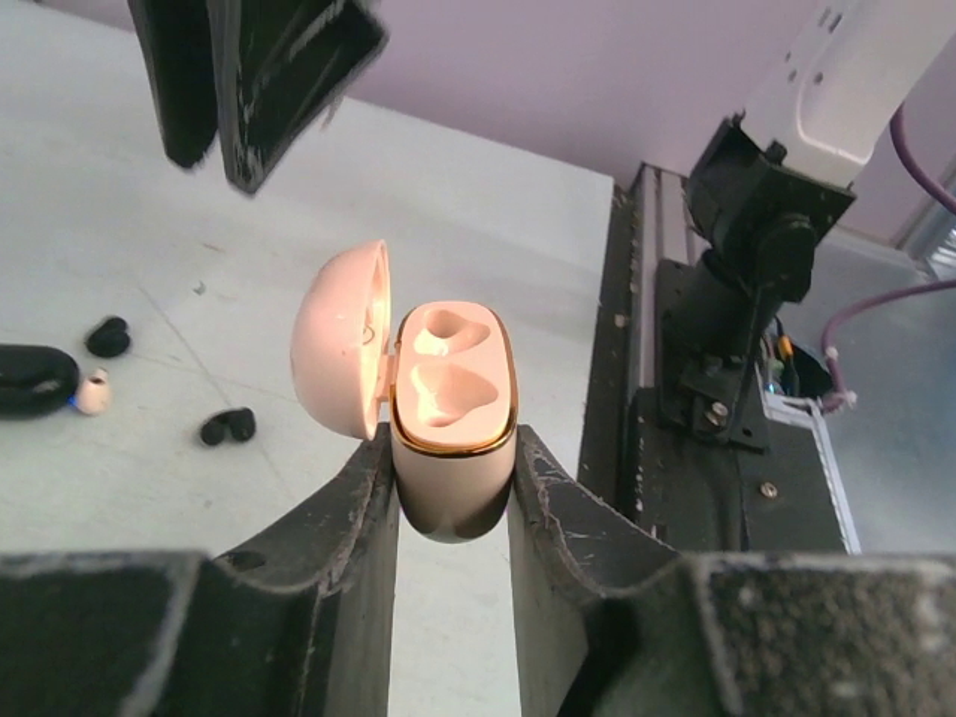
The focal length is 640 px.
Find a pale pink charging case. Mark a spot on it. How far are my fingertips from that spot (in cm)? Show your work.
Where the fingertips would meet: at (460, 436), depth ≈ 14.9 cm
Pale pink charging case: at (445, 381), depth ≈ 11.3 cm
Ahead = object depth - fingertip depth = 11.3 - 14.9 = -3.6 cm
Right of the fingertips ≈ -0.2 cm
Down from the fingertips ≈ -1.4 cm
Distance = √(ahead² + right² + down²) = √((-3.6)² + (-0.2)² + (-1.4)²) = 3.9 cm
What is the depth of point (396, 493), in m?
0.114
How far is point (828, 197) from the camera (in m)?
0.346
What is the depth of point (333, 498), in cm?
9.8
